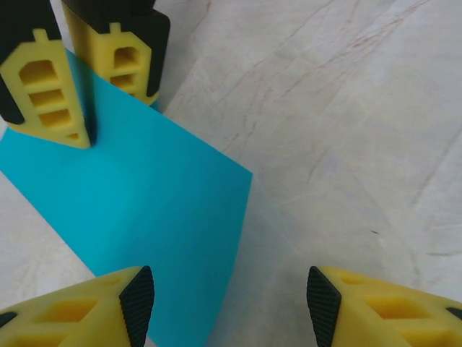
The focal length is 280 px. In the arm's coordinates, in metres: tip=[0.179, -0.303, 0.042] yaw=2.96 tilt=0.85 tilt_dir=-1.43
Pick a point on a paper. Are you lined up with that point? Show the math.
Paper: pixel (144, 210)
Going straight down, the gripper lands at: (251, 280)
Offset right in the image ≈ -0.044 m
Offset up in the image ≈ 0.031 m
Image right, in the arm's axes = (cos(yaw), sin(yaw)) = (cos(2.96), sin(2.96)) = (-0.984, 0.181)
Image up, in the arm's axes = (-sin(yaw), cos(yaw)) = (-0.181, -0.984)
Move = offset right × image right + offset up × image up = -0.044 × (-0.984, 0.181) + 0.031 × (-0.181, -0.984) = (0.038, -0.038) m
Target = tip + move = (0.179, -0.303) + (0.038, -0.038) = (0.217, -0.341) m
Length of the move = √(0.038² + (-0.038)²) = 0.054 m
Lined up (within 0.02 m)? 0.054 ≥ 0.02, so no
